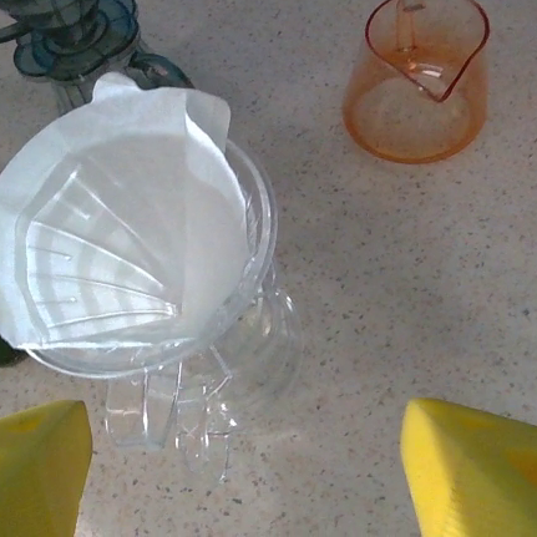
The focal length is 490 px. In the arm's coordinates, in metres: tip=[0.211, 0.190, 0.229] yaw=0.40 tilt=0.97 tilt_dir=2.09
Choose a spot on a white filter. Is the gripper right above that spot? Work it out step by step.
White filter: at (117, 232)
Spot straight below the gripper: (308, 480)
Gap right in the picture ~ -0.059 m
Gap up in the picture ~ 0.079 m
Picture right, in the arm's axes = (cos(yaw), sin(yaw)) = (cos(0.40), sin(0.40)) = (0.921, 0.389)
Picture up, in the arm's axes = (-sin(yaw), cos(yaw)) = (-0.389, 0.921)
Move = gap right * picture right + gap up * picture up = -0.059 * (0.921, 0.389) + 0.079 * (-0.389, 0.921) = (-0.085, 0.050) m
Target = tip + move = (0.211, 0.190) + (-0.085, 0.050) = (0.126, 0.240) m
Length of the move = sqrt((-0.085)**2 + 0.050**2) = 0.099 m
Lined up (within 0.02 m)? 0.099 >= 0.02, so no
